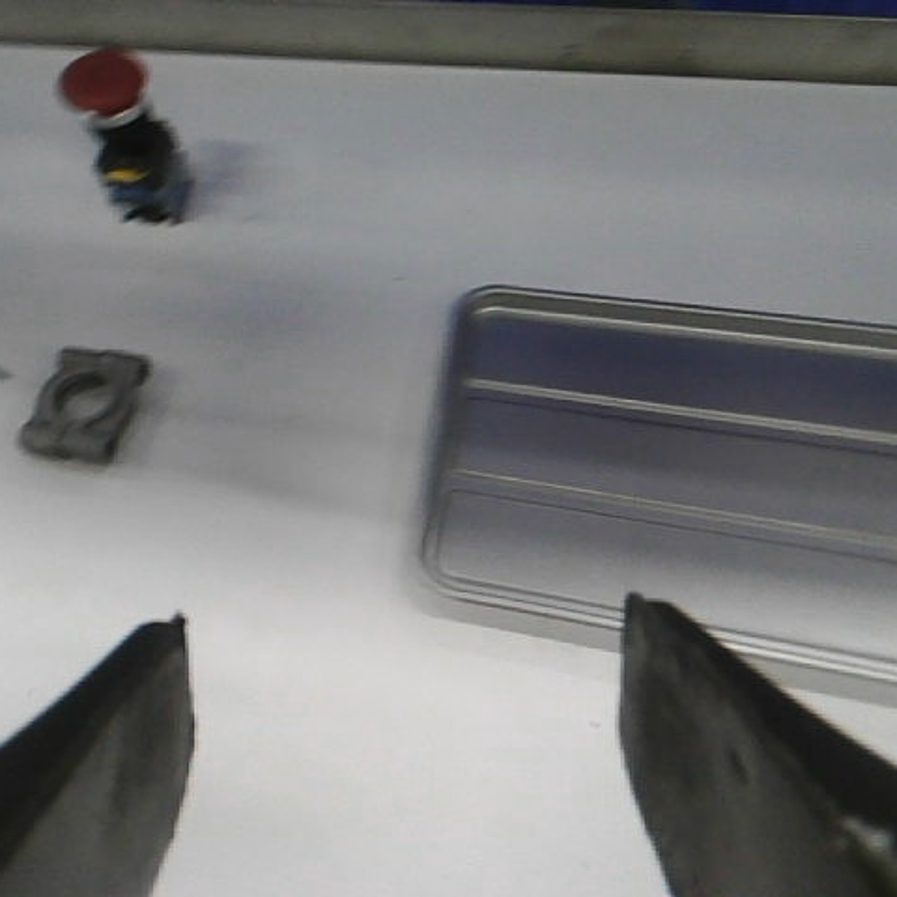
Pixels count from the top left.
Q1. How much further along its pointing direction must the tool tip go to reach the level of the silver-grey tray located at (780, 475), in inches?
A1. 9.0 in

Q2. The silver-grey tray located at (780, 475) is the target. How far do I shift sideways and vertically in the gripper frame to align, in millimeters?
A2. right by 146 mm, down by 71 mm

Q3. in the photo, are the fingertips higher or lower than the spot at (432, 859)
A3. higher

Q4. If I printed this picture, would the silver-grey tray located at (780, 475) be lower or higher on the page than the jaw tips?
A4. higher

